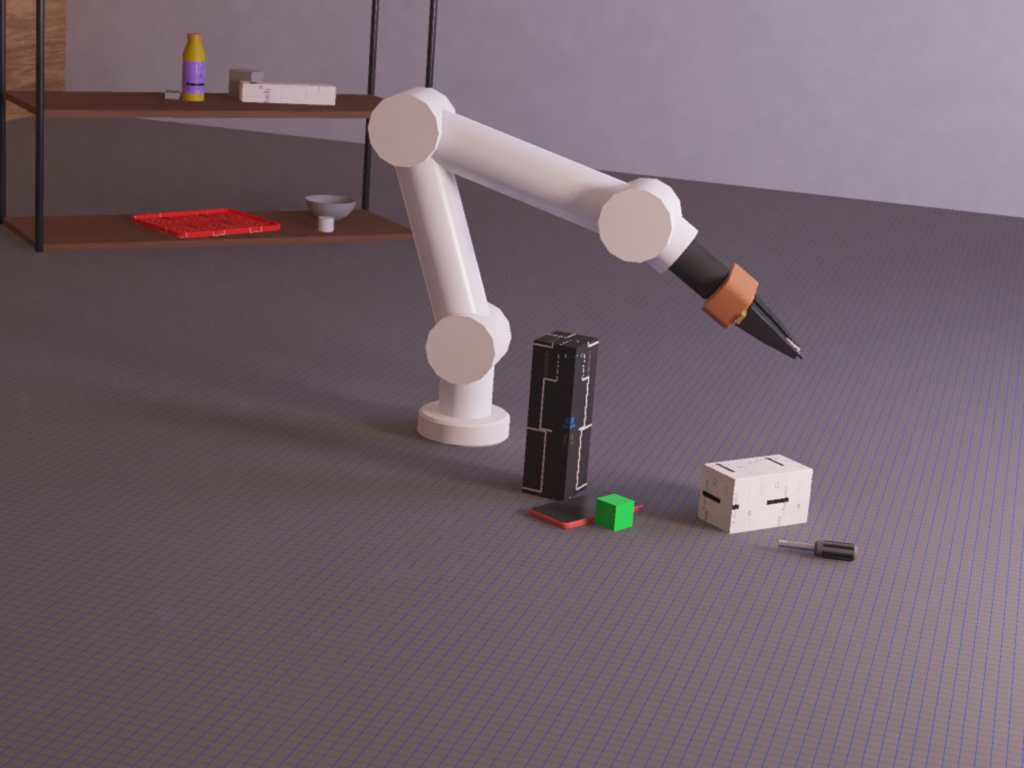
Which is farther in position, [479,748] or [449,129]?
[449,129]

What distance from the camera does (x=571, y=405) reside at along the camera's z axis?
241.8cm

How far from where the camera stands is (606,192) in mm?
2544

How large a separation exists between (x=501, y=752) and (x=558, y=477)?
2.458ft

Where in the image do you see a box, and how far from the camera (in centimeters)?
[560, 415], 242.9 centimeters

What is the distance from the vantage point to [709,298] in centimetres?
255.8

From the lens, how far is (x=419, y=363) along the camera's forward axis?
309.7 cm

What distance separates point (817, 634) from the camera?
2071 mm

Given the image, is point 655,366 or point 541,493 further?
point 655,366

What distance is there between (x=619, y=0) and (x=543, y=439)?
9.957ft

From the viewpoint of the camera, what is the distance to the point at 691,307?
3.668m

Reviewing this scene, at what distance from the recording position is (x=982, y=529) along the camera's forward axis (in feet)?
8.094

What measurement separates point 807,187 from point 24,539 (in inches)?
134.66

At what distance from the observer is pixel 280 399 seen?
9.284ft

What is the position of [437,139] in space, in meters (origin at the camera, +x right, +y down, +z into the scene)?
(-0.102, -0.335, 2.565)

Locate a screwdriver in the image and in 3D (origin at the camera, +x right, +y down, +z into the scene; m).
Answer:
[825,549], at (0.386, 0.204, 2.304)

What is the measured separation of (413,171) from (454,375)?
11.50 inches

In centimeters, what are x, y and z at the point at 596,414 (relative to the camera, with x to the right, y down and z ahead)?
(13.0, 4.7, 287.4)

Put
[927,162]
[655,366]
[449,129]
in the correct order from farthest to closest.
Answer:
1. [927,162]
2. [655,366]
3. [449,129]
